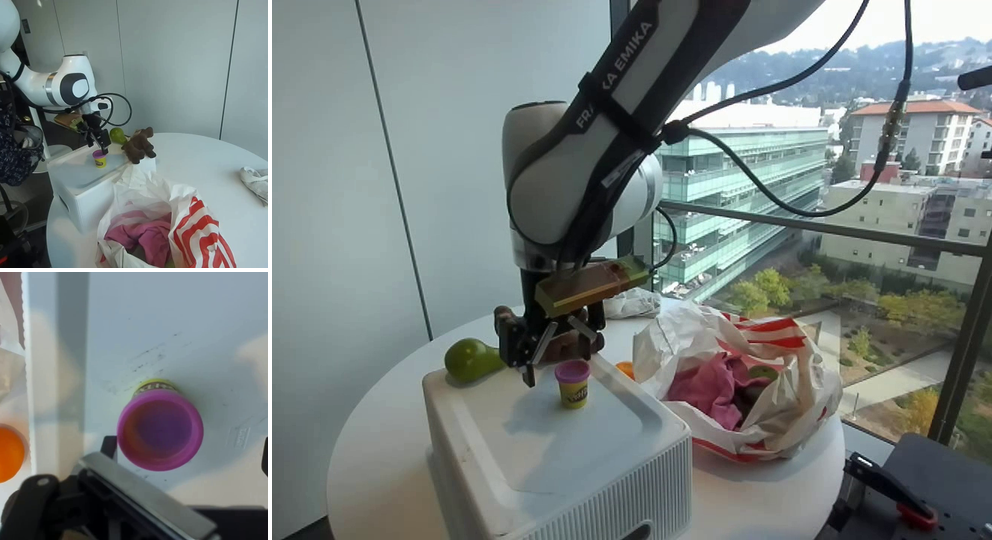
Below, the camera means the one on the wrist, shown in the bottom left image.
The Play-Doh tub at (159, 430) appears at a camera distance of 17 centimetres.
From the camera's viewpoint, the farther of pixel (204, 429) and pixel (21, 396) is pixel (21, 396).
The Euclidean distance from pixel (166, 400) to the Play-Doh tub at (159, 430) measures 2 centimetres.
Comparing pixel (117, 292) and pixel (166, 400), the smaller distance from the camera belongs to pixel (166, 400).
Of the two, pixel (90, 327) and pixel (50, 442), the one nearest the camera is pixel (90, 327).
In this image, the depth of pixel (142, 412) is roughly 16 centimetres.
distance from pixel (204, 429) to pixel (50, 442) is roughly 12 centimetres
